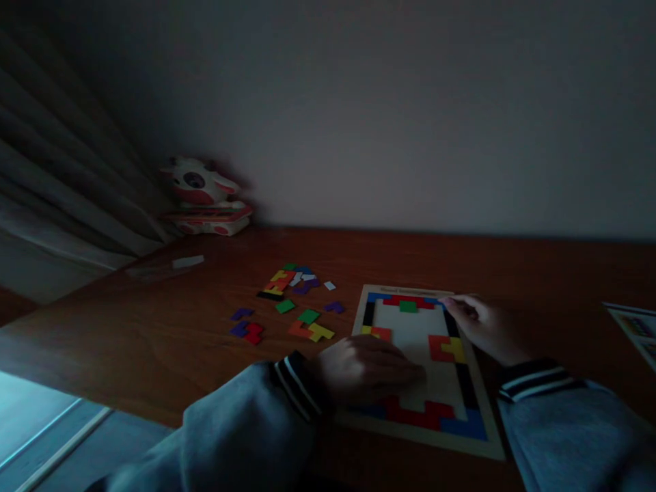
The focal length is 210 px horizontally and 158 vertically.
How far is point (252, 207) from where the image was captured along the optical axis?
0.75 m

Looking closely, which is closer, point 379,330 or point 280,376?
point 280,376

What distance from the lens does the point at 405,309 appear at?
37.3cm

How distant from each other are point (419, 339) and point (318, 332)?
161 mm

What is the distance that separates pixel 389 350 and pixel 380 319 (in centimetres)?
8.5

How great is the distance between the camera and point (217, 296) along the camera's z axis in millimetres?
477

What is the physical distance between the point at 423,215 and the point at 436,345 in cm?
56.2

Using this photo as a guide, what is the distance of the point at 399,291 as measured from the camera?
0.41 metres

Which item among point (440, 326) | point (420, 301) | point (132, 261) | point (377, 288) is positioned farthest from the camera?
point (132, 261)

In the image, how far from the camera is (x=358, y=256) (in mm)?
529

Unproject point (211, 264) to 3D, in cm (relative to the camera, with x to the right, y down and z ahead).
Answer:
(-30.5, 6.4, 59.1)

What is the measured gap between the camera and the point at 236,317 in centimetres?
41.4

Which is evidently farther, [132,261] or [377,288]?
[132,261]

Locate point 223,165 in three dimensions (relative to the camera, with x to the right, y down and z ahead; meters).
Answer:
(-0.308, -0.316, 0.654)

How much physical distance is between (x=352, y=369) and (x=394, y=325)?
0.456ft

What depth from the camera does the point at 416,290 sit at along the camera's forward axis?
40.5 centimetres

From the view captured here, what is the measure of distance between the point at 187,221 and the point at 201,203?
9.2cm

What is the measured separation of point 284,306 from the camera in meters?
0.42

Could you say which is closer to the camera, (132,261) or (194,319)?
(194,319)

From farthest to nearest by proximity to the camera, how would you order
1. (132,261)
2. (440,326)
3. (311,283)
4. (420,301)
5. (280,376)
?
(132,261)
(311,283)
(420,301)
(440,326)
(280,376)

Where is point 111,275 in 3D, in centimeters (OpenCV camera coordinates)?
(-55.7, 10.2, 60.1)

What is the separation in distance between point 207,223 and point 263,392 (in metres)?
0.65

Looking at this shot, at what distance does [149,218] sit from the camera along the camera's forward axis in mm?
668
